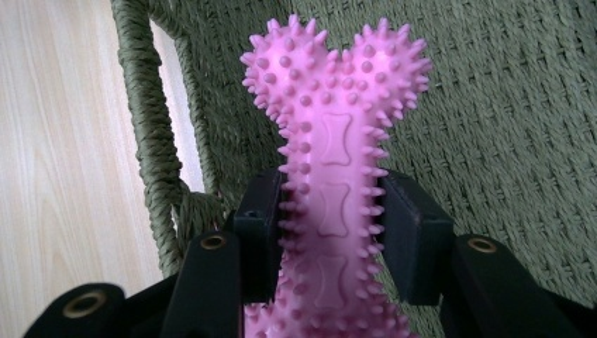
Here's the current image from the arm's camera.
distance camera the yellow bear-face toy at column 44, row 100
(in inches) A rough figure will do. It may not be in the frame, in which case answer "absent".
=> absent
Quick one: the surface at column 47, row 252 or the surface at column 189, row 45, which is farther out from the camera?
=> Farther: the surface at column 47, row 252
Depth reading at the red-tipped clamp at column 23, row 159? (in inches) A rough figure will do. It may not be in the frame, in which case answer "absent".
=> absent
